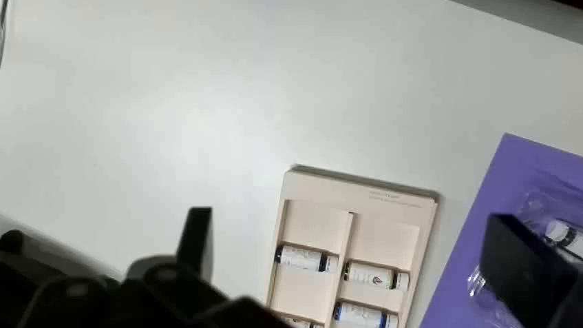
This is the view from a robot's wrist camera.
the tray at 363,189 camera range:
0.622 meters
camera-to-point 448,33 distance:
0.605 meters
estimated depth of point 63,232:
0.735 meters
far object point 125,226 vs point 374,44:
point 125,226
